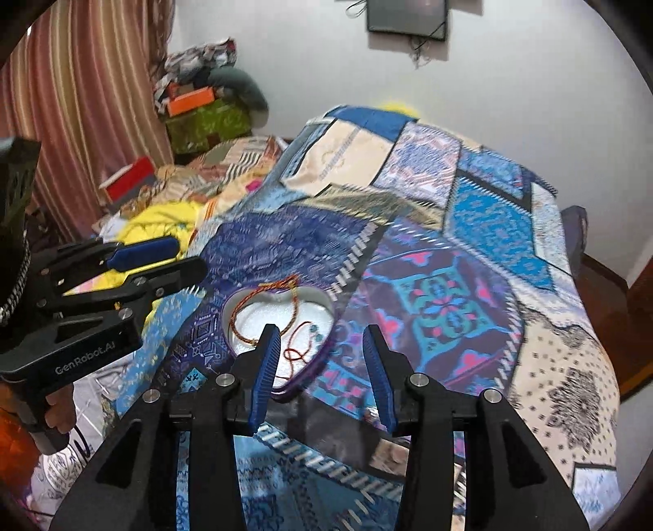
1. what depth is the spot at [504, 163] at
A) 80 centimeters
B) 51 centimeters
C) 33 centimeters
B)
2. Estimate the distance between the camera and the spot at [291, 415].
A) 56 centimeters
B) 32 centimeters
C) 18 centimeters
C)
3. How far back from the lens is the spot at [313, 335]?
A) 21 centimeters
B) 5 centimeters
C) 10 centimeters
A)
